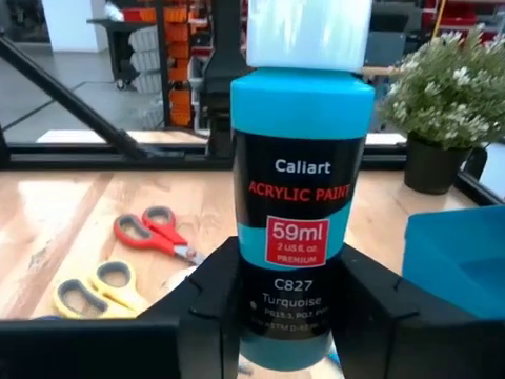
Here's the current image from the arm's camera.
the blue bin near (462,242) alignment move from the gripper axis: right 0.217 m / down 0.121 m
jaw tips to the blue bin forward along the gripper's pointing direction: 0.225 m
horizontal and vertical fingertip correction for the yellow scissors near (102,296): left 0.143 m / down 0.141 m
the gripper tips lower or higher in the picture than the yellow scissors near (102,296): higher
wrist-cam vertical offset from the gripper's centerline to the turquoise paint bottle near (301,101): up 0.049 m
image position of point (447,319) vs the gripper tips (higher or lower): lower
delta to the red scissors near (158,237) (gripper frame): left 0.113 m / down 0.127 m / forward 0.247 m
